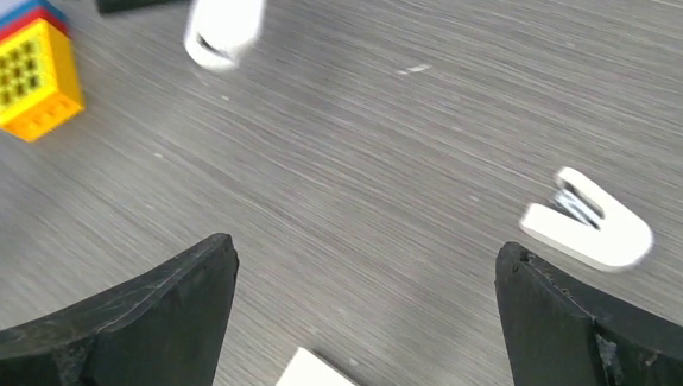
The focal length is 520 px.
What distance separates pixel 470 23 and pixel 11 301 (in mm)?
429

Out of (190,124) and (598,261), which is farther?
(190,124)

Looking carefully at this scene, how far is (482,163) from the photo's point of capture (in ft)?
1.12

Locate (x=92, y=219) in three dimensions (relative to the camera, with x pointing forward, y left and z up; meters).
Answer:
(0.436, 0.205, -0.022)

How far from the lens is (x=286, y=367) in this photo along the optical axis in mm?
336

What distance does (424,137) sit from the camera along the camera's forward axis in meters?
0.36

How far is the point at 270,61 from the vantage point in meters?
0.44

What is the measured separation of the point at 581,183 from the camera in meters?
0.29

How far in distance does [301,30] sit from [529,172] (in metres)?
0.23

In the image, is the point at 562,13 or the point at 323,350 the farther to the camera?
the point at 562,13

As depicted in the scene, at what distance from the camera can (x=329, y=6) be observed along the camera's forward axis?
437mm

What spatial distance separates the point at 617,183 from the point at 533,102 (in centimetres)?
7.8

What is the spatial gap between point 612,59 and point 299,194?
0.24 m

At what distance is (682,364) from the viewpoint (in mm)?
59

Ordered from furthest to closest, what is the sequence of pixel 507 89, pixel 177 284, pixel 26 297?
pixel 26 297, pixel 507 89, pixel 177 284

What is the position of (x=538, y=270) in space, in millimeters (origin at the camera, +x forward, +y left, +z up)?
(113, -45, -17)

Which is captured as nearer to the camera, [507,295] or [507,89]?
[507,295]

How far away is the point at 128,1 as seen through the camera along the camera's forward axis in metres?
0.30

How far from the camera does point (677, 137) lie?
0.31 metres

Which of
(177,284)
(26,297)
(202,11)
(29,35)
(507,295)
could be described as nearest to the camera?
(177,284)

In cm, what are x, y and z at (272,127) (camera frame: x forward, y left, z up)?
(41.0, 5.3, 5.1)

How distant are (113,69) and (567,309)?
0.49 meters

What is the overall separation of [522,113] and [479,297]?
0.13 meters
